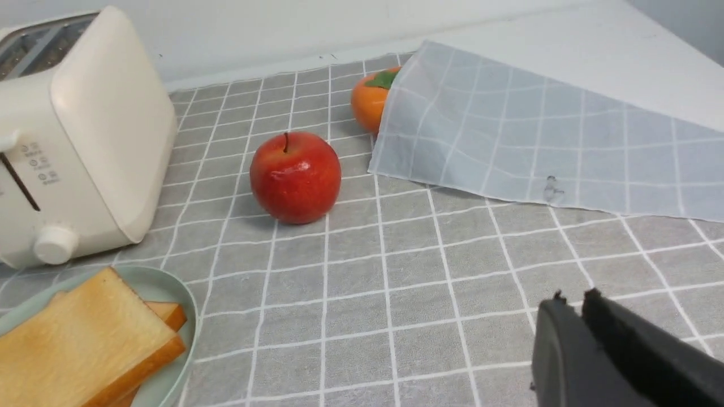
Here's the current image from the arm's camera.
Depth comparison of pixel <60, 73> and pixel <629, 323>: the farther is pixel <60, 73>.
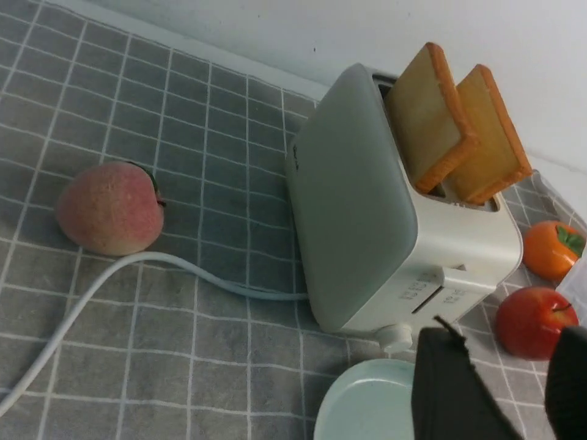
Depth comparison of pixel <387, 236> and pixel <54, 22>: the farther is pixel <54, 22>.
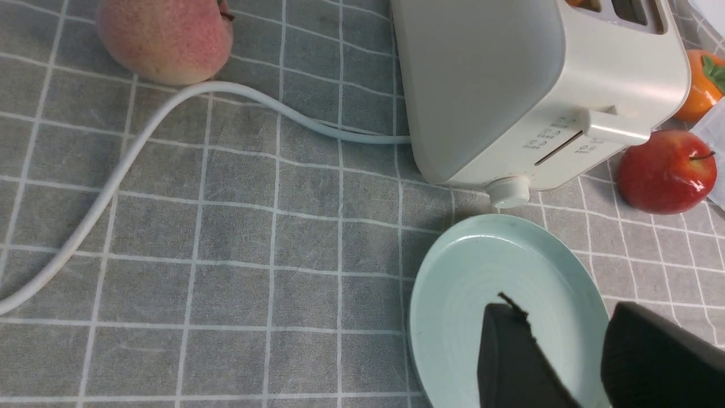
Depth comparison of pixel <160, 162> and pixel <393, 126>: the farther is pixel <393, 126>.
